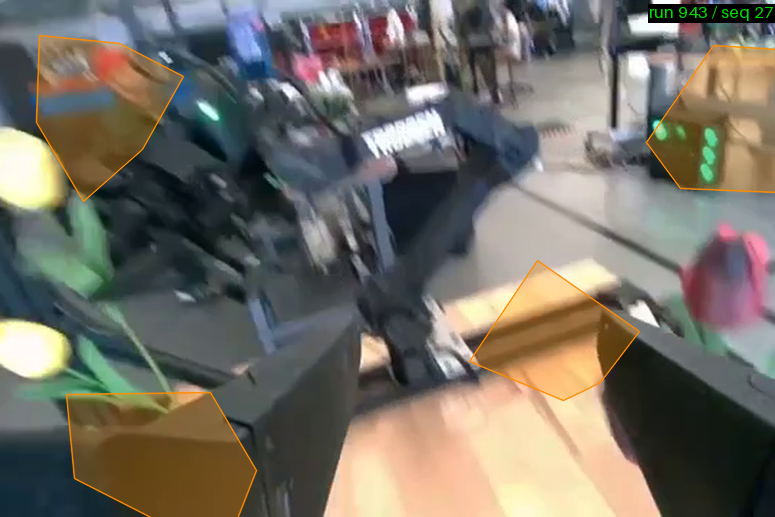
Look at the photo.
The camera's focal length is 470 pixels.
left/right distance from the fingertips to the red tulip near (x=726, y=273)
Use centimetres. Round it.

right by 13

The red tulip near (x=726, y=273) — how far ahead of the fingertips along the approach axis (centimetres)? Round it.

10

